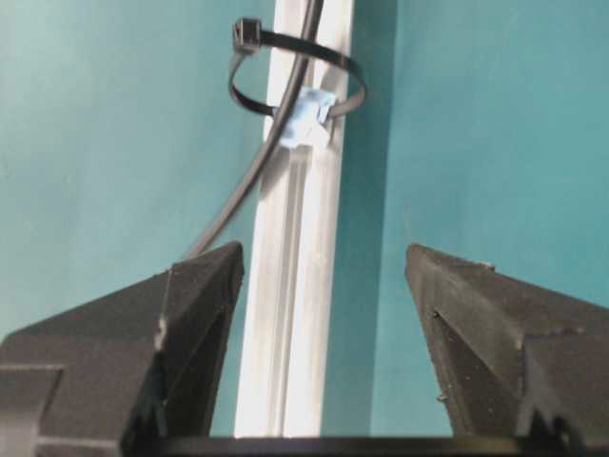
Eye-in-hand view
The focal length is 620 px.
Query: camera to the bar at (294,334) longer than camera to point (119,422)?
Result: yes
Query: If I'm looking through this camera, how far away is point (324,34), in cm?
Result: ~24.2 cm
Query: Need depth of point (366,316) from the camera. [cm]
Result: ~24.3 cm
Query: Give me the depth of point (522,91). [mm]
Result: ~258 mm
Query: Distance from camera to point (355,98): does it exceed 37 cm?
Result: no
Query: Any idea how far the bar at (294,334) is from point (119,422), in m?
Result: ~0.162 m
